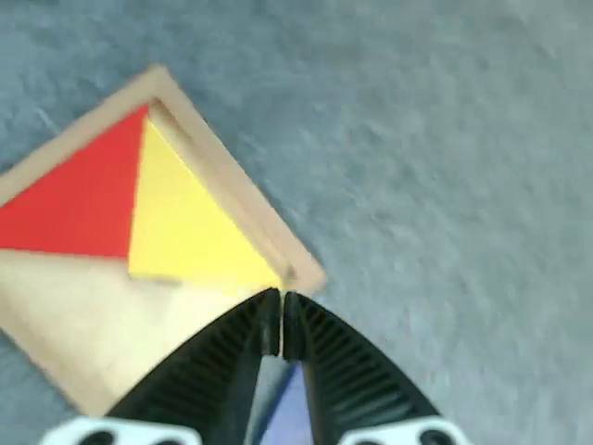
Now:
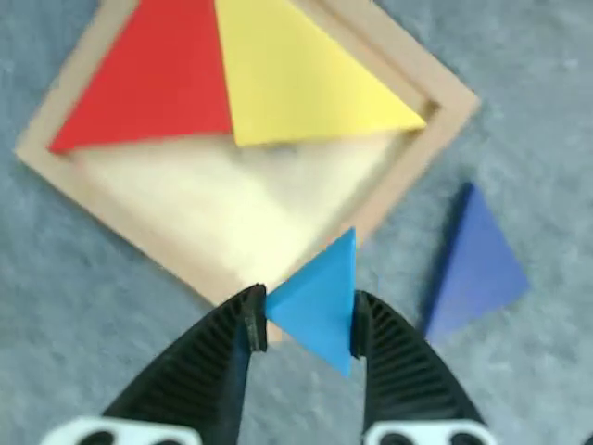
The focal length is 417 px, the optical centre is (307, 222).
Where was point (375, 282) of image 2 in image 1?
hidden
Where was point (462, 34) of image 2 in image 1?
[323, 224]
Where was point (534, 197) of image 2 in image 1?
hidden
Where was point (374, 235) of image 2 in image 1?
hidden
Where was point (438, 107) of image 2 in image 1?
[294, 274]
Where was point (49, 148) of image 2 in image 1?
out of view
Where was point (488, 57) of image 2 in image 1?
[339, 245]
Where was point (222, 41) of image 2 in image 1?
[135, 190]
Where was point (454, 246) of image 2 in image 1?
[288, 387]
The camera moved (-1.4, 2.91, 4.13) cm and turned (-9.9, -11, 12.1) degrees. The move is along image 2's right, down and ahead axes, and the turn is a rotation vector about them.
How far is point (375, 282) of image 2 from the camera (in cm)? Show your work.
Same point in image 1: hidden, so can't triangulate
Depth by eye ~ 17.0 cm
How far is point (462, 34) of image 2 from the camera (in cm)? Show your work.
Same point in image 1: (323, 224)
Lens distortion: small
With the camera's turn undone = (323, 224) rotated by (9.9, 11, -12.1) degrees = (397, 138)
Disparity in y = 138 - 34 = 104 px
Pixels from centre = 138 - 222 = -84 px
Depth = (focal length * move down - pixels from centre * move ahead) / disparity = (417 * 2.91 - (-84) * 4.13) / 104 = (1213.47 - (-346.92)) / 104 = 1560.39 / 104 = 15.0 cm
